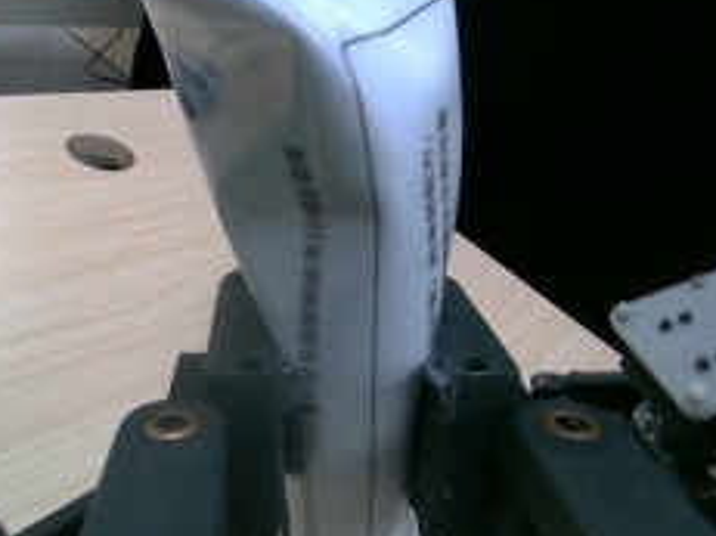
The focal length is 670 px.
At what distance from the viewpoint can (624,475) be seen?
2.71 inches

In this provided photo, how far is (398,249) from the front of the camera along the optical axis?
77 mm

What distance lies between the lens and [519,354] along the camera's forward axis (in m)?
0.488

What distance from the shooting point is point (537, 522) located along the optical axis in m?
0.069

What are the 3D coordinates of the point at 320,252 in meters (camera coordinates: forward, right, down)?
(0.076, -0.004, -0.002)

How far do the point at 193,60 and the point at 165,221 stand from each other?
0.374 m

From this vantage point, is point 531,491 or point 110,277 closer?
point 531,491

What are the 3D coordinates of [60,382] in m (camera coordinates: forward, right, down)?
(0.290, -0.136, 0.052)

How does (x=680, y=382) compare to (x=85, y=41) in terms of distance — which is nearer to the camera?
(x=680, y=382)

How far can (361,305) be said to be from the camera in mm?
79

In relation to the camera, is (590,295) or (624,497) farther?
(590,295)

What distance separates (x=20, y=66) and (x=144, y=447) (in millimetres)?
2029

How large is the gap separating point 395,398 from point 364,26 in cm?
4.5

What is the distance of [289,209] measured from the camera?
7.5 centimetres

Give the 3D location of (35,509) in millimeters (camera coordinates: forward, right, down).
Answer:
(240, -123, 92)

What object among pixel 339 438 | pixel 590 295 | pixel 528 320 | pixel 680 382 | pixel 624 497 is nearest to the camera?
pixel 624 497

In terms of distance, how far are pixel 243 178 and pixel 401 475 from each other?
0.046 m

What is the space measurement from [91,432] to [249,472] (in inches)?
9.03

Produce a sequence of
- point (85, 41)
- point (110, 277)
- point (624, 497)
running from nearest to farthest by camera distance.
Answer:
point (624, 497) < point (110, 277) < point (85, 41)

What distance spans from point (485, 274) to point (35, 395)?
38.1 centimetres

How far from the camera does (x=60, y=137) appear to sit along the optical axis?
17.75 inches

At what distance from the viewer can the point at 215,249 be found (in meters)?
0.426

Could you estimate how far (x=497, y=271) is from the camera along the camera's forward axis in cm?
58.0
